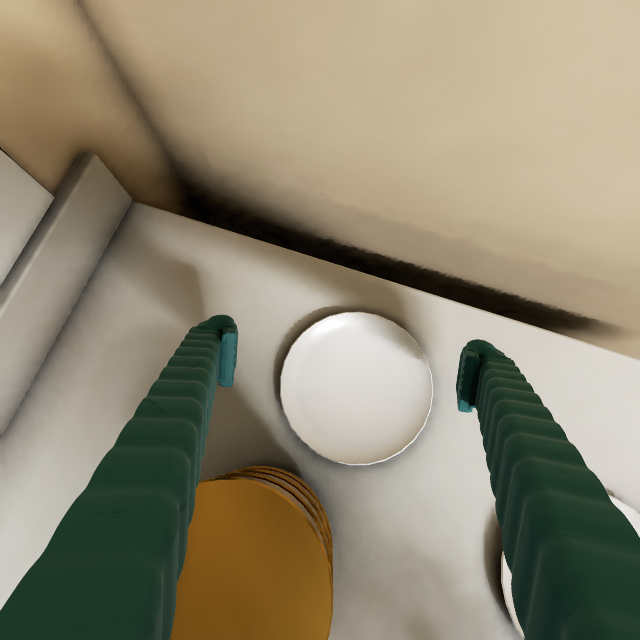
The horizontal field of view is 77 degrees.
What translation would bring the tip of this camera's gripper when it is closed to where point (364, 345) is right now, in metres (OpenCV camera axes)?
(0.021, -0.006, 0.063)

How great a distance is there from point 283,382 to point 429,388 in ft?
0.412

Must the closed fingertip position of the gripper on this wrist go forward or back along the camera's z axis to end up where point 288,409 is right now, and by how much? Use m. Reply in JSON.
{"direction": "forward", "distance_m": 0.041}

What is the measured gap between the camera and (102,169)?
366mm

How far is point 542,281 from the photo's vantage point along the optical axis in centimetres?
44.9

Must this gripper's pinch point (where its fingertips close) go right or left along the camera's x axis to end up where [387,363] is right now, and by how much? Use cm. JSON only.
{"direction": "right", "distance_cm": 4.1}

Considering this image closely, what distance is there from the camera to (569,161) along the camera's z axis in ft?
0.951

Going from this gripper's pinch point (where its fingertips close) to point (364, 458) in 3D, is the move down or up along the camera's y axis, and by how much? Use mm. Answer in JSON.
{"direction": "down", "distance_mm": 85}

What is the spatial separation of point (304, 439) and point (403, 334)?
4.94 inches

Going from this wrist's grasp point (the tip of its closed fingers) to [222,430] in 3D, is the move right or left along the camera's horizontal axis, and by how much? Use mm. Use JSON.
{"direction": "left", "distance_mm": 105}

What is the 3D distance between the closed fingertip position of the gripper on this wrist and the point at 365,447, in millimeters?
88

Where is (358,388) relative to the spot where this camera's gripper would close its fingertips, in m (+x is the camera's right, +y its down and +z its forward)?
(0.014, 0.031, 0.052)

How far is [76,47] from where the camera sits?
0.320m

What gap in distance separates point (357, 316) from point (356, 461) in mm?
124

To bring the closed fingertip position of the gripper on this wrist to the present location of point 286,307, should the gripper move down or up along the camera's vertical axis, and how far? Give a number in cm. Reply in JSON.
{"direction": "up", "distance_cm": 4.1}

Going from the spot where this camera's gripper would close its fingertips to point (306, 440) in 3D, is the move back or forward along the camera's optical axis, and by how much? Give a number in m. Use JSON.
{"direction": "forward", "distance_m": 0.033}

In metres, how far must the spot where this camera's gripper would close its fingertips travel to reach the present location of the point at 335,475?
0.109

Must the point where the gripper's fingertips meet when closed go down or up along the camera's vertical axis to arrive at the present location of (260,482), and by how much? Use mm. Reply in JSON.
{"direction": "down", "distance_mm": 60}

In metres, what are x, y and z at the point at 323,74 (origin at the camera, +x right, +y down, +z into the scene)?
(0.003, -0.179, 0.293)

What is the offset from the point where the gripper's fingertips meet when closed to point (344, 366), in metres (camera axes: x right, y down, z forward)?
(0.002, 0.013, 0.058)
